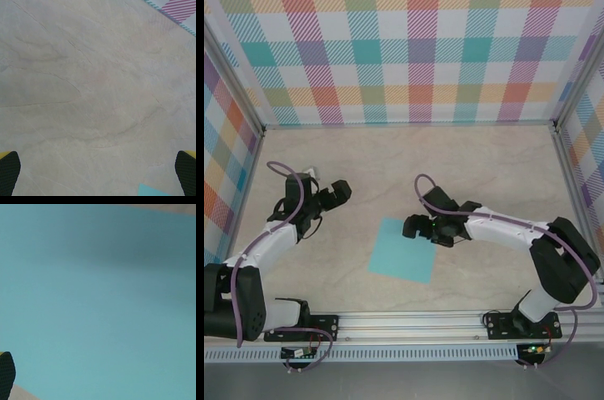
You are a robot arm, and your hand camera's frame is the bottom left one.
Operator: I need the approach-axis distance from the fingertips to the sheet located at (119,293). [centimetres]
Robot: 5.6cm.
